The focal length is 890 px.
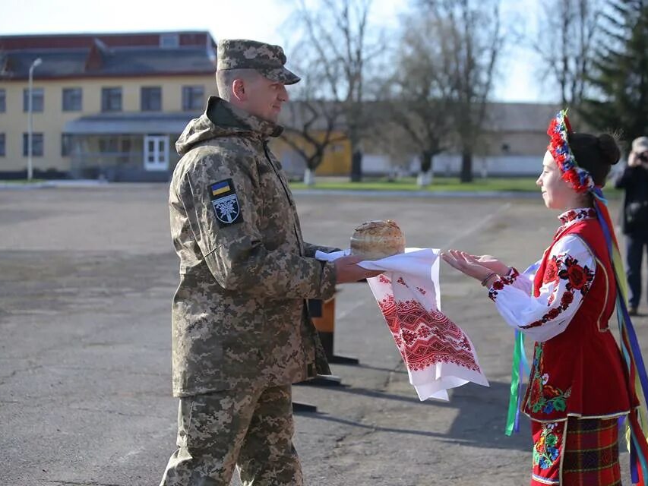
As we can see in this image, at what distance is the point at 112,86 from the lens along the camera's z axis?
223ft

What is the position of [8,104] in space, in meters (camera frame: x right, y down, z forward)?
(-24.03, -10.57, 68.24)

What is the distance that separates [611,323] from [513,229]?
45.5ft

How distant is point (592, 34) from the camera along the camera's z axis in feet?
201

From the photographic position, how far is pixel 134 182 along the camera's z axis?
198 feet

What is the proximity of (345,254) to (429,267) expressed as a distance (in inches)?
14.5

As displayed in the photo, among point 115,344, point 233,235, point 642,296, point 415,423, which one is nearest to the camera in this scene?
point 233,235

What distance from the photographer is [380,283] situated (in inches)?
155

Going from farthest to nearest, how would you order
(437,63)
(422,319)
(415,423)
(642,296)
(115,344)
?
(437,63) > (642,296) > (115,344) > (415,423) > (422,319)

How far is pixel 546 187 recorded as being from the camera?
12.3 ft

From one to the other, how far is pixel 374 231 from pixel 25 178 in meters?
59.4

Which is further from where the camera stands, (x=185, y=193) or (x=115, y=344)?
(x=115, y=344)

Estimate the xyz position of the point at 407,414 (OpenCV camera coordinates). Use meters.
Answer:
(0.62, 1.27, 6.61)

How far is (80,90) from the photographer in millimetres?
68588

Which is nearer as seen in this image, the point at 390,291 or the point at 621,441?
the point at 390,291

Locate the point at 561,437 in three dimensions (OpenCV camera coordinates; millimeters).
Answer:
(953, 781, 3578)

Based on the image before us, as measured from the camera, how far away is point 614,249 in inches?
145

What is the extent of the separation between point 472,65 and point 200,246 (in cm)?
5567

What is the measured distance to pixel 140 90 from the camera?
221ft

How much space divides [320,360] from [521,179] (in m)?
77.5

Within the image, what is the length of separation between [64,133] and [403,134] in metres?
26.5

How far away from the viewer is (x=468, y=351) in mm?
3915
